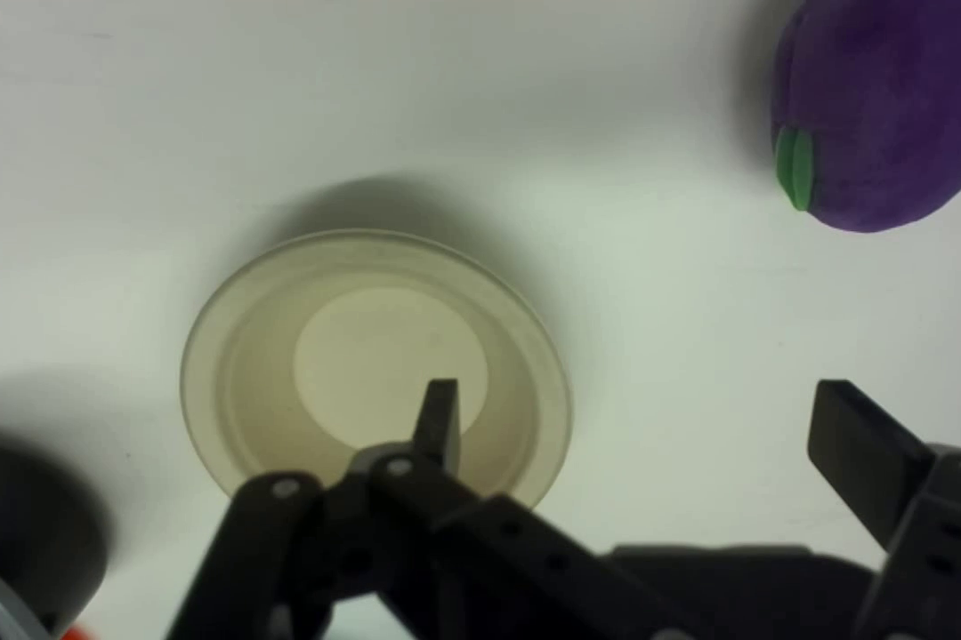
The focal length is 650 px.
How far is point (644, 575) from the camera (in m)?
0.090
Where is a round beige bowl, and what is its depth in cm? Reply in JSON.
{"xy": [360, 312], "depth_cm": 28.5}
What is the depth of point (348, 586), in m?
0.115
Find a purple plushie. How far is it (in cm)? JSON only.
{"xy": [898, 69], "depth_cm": 18.2}
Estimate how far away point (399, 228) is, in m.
0.270
